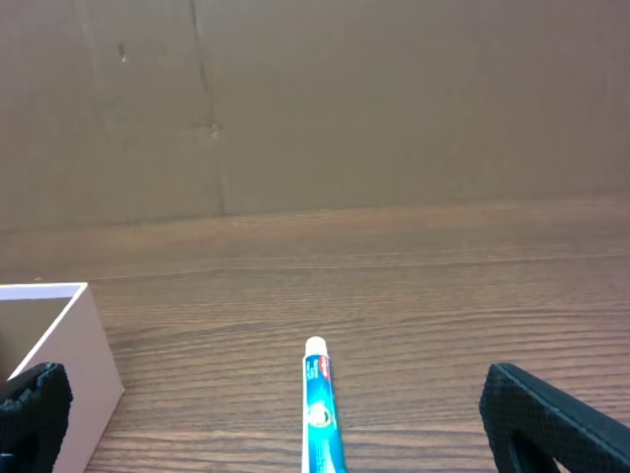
Placing a thin print of this photo face down on a lightbox and looking down through the paper, which side would the box near 30,324 appear on: right or left?
(A) left
(B) right
B

Pushed sideways the long way to the frame's border, which border does the box near 30,324 hit, left or right?
(A) left
(B) right
B

